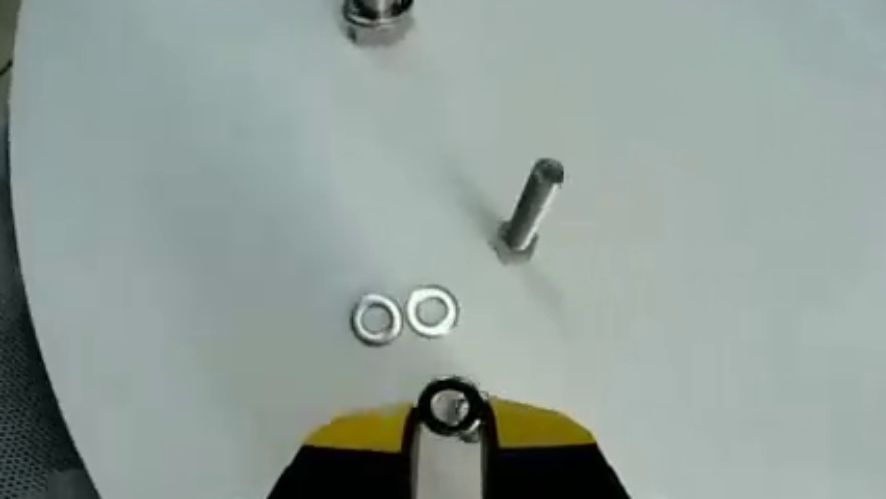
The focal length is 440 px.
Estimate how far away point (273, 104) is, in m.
0.19
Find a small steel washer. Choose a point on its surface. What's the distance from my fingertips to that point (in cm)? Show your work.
Where the fingertips would meet: pixel (467, 389), depth ≈ 12.8 cm
Small steel washer: pixel (431, 292), depth ≈ 16.0 cm
Forward = object depth - fingertip depth = 16.0 - 12.8 = 3.2 cm
Right of the fingertips ≈ -1.1 cm
Down from the fingertips ≈ -2.5 cm
Total distance = √(forward² + right² + down²) = √(3.2² + (-1.1)² + (-2.5)²) = 4.2 cm
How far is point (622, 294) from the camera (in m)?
0.16
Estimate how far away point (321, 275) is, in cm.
16.3
